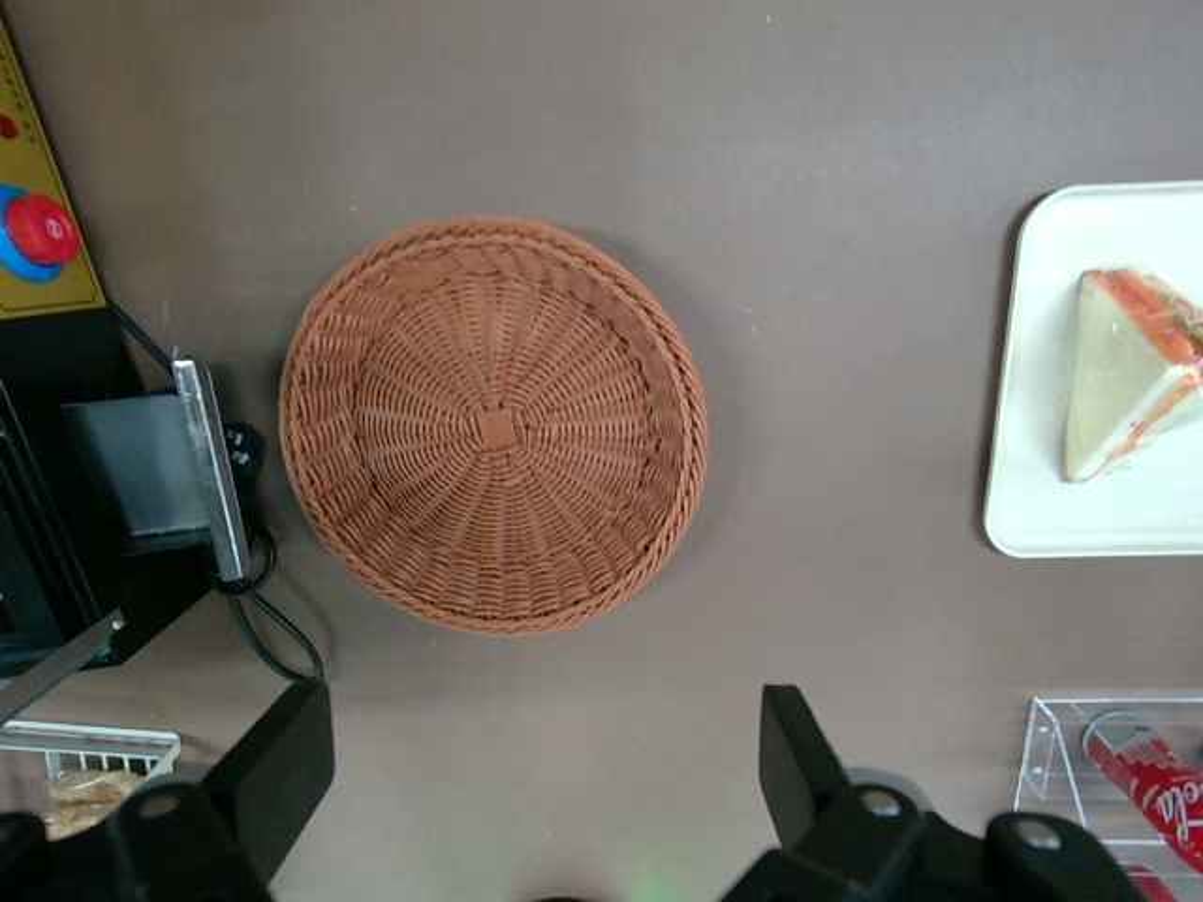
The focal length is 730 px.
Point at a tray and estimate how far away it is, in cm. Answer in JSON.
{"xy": [1044, 451], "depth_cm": 53.4}
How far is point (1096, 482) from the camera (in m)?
0.54
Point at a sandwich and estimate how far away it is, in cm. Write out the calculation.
Pixel: (1130, 376)
Opposite edges: (1131, 454), (1146, 275)
Span in pixels = √((1146 − 1131)² + (454 − 275)²) = 180 px
Real span ≈ 12.0 cm
Depth = focal length × real span ÷ span in pixels = 730 × 12.0 ÷ 180 = 48.7 cm
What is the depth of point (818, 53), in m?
0.47
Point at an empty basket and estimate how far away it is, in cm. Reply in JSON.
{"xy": [493, 423], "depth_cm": 53.6}
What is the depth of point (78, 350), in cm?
49.0
